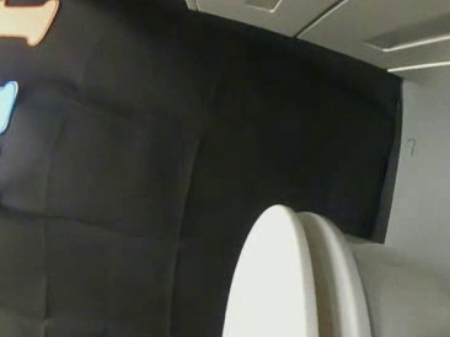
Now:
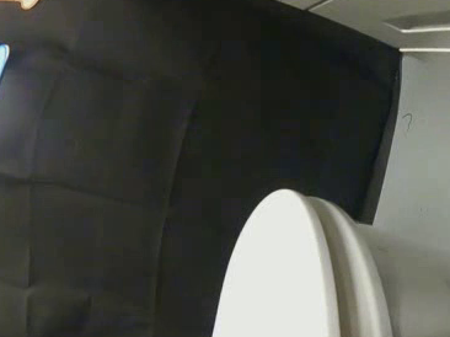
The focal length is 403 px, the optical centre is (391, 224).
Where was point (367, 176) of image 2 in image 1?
[375, 203]
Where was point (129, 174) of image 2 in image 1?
[141, 207]
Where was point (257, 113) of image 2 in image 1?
[263, 145]
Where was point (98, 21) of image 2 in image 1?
[103, 59]
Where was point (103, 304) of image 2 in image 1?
[120, 334]
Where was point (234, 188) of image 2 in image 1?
[241, 219]
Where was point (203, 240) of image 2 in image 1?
[216, 270]
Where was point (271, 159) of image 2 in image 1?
[278, 190]
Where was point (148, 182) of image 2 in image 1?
[159, 215]
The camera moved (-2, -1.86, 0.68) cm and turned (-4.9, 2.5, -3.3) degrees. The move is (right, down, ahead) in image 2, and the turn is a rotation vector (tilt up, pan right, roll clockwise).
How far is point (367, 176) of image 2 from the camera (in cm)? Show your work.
Match in image 1: (375, 203)
Lens distortion: too large to triangulate
Estimated depth: about 106.9 cm
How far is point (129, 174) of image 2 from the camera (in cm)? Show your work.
Match in image 1: (141, 207)
Lens distortion: too large to triangulate
Estimated depth: about 76.4 cm
